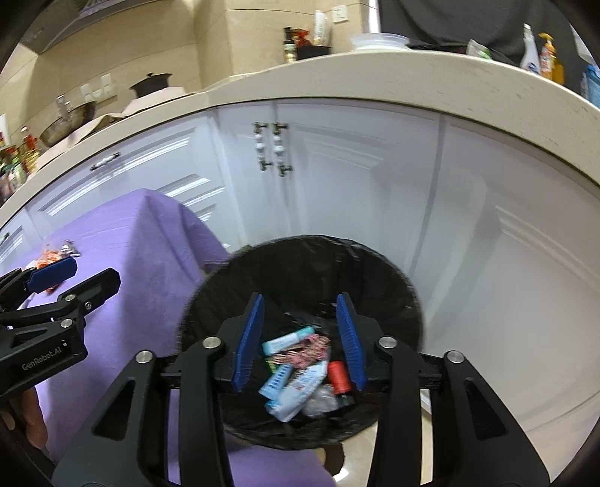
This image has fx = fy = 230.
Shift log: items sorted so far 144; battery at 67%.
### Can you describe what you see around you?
I'm in a kitchen, looking down into a black-lined bin with some tubes, packets and other small items at the bottom. White cabinets run under a pale countertop that holds bottles, a dark pot and a pan. A purple cloth covers a surface on the left, and black gripper parts with blue tips are in the foreground.

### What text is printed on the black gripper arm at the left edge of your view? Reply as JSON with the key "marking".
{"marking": "GenRobot.AI"}

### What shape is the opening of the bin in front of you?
Round

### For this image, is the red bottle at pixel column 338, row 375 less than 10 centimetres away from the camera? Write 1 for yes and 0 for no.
0

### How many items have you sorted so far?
144 items

